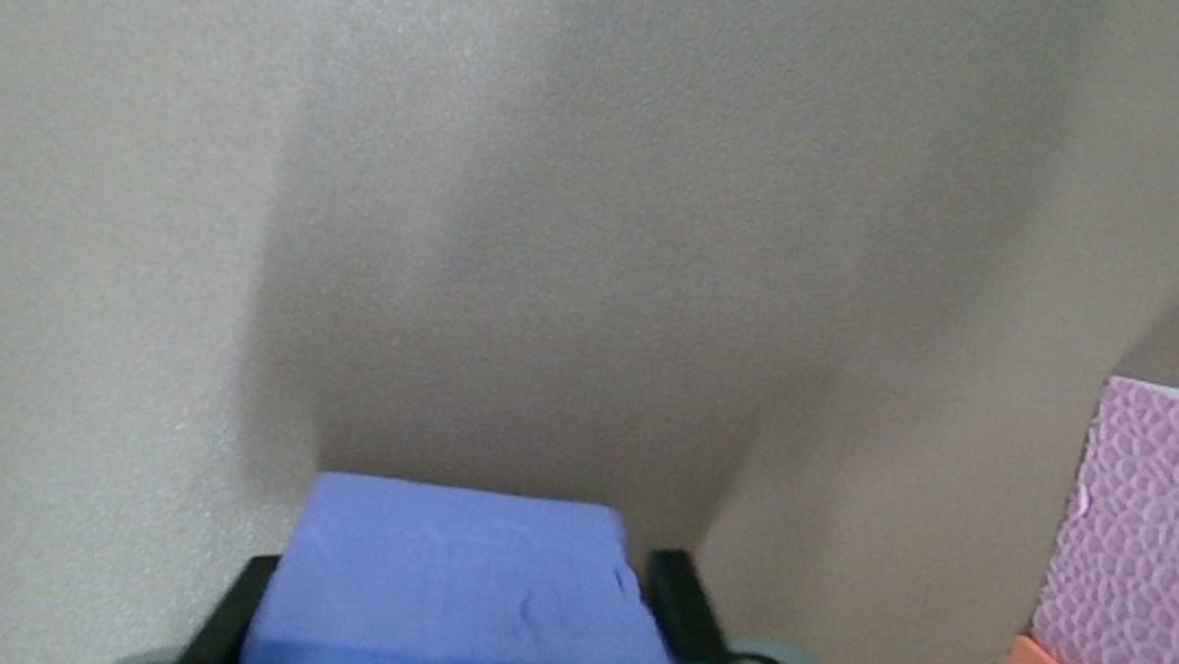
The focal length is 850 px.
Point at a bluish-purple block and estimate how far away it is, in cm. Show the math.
Position in the image: (456, 640)
Endpoints: (250, 633), (656, 633)
Span in pixels = 656 - 250 = 406 px
Real span ≈ 5.7 cm
Depth = focal length * real span / span in pixels = 850 * 5.7 / 406 = 11.9 cm
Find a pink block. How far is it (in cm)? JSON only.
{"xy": [1127, 616], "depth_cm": 16.0}
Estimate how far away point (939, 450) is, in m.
0.178
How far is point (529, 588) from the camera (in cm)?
13.2
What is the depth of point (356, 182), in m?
0.164
